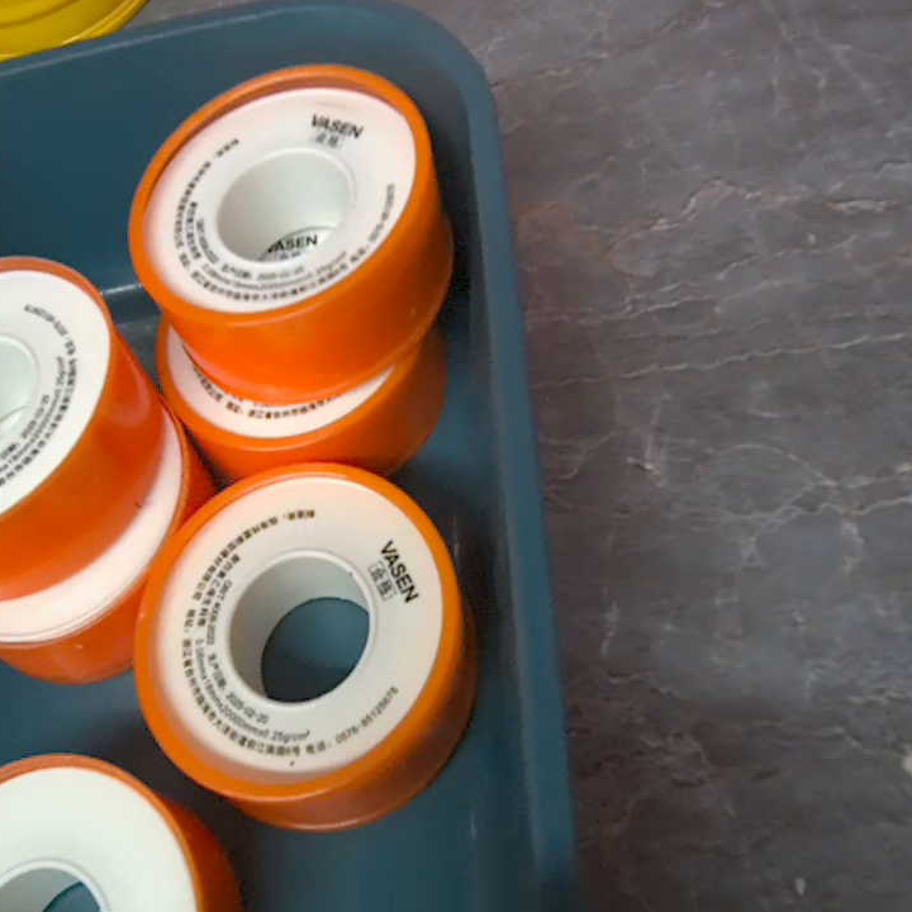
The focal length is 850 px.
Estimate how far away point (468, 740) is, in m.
0.183
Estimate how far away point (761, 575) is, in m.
0.190
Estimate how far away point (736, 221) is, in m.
0.227
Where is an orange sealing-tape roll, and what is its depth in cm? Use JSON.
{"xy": [265, 219], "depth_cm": 20.1}
